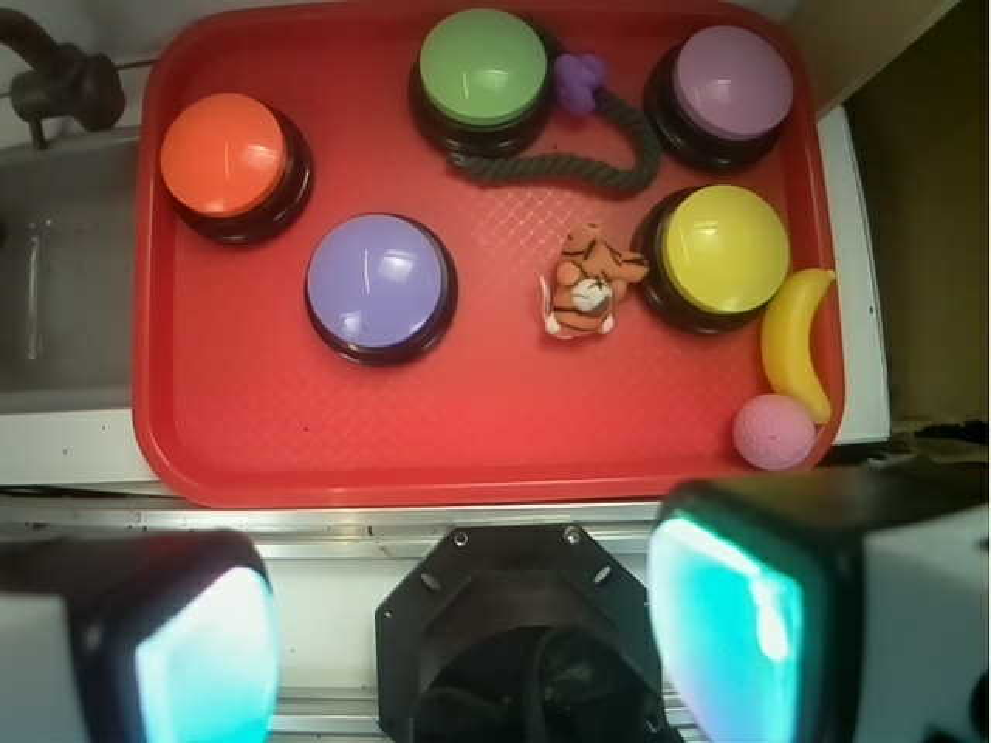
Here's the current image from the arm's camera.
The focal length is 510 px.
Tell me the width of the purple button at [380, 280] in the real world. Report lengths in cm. approx. 7.9 centimetres
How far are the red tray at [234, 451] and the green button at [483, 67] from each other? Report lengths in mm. approx. 254 millimetres
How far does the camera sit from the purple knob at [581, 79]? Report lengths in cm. approx. 28.3 centimetres
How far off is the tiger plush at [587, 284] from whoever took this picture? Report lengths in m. approx. 0.262 metres
